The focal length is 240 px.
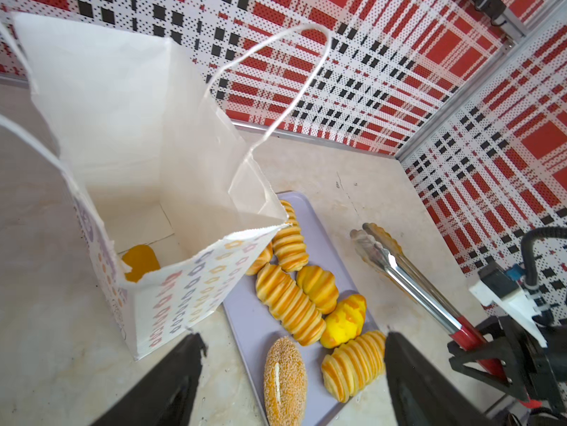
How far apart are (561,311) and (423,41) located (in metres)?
0.735

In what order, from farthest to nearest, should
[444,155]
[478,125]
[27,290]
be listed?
1. [444,155]
2. [478,125]
3. [27,290]

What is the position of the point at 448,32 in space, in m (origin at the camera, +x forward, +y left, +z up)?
(0.594, -0.427, 0.436)

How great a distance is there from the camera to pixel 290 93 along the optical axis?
2.171 feet

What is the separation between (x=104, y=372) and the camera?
11.91 inches

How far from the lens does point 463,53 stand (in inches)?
25.64

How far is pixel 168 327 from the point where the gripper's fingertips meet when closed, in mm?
230

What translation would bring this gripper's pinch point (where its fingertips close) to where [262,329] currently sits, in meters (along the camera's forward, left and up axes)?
(0.304, 0.038, -0.129)

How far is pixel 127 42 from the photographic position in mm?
217

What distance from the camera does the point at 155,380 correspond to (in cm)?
7.0

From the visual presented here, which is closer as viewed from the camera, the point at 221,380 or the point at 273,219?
the point at 273,219

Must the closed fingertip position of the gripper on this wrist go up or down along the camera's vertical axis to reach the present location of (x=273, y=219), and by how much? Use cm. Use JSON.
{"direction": "up", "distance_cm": 4.5}

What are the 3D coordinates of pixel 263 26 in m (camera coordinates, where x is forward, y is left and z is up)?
(0.507, 0.042, 0.371)

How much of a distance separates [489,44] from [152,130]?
0.891 m

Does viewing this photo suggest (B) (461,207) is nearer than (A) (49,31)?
No

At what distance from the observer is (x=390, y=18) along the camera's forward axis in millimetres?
542

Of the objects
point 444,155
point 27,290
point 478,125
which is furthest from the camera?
point 444,155

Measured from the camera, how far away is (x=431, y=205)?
86.8 cm

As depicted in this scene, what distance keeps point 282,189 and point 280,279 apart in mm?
234

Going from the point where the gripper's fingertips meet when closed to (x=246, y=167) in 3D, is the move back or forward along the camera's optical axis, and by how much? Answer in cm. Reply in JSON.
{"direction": "forward", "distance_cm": 11.3}

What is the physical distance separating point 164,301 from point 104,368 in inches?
8.56

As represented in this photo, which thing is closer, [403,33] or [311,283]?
[311,283]

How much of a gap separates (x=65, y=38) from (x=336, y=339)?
0.474 m

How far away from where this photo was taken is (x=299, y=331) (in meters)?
0.392

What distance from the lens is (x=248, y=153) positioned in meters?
0.204

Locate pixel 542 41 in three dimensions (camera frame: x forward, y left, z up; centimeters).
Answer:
(60.5, -69.6, 43.2)

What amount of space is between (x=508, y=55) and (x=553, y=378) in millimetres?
798
